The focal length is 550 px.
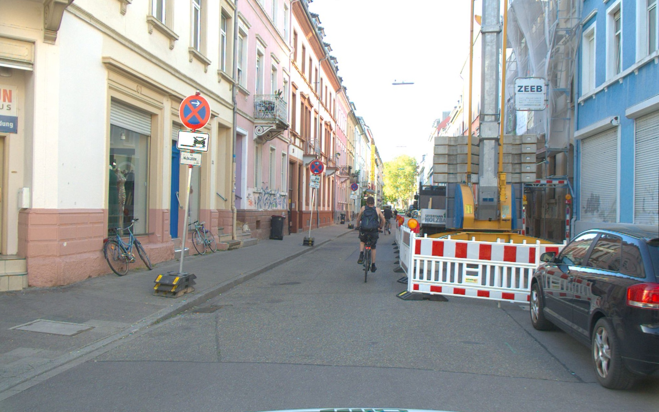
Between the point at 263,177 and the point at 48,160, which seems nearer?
the point at 48,160

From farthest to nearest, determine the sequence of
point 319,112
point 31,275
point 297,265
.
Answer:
point 319,112
point 297,265
point 31,275

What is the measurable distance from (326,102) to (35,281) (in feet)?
118

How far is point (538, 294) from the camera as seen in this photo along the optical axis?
7.70 meters

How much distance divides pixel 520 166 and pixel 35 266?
14003 mm

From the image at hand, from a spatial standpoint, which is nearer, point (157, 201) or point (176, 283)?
point (176, 283)

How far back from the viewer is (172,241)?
1398 cm

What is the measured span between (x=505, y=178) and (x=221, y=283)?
1027 centimetres

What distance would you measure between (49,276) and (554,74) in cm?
1705

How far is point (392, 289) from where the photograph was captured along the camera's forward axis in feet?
35.4

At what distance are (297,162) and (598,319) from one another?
26.6 metres

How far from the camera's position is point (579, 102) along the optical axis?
63.2ft

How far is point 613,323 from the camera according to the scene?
199 inches

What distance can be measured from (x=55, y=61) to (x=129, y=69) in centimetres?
216

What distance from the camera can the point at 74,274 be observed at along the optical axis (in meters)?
9.73

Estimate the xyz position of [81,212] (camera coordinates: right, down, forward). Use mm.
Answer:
(-4575, 166, 10001)

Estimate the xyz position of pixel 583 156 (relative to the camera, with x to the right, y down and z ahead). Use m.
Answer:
(8.41, -1.48, 18.73)

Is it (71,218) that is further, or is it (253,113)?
(253,113)

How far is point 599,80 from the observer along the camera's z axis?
17508 millimetres

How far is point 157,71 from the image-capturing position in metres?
13.1

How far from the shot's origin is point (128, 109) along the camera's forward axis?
479 inches

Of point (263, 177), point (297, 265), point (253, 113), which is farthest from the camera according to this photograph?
point (263, 177)

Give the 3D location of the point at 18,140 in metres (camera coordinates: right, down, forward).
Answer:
(-5.56, -1.05, 9.74)
